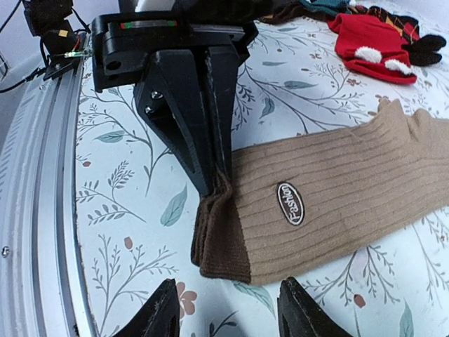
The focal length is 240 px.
The depth of the dark cuff at x=217, y=242 is 4 in.
The dark cuff at x=217, y=242 and the pale label at x=289, y=203 sit about 2 in from each other.
From the lens, the pale label at x=289, y=203 is about 5 in away.
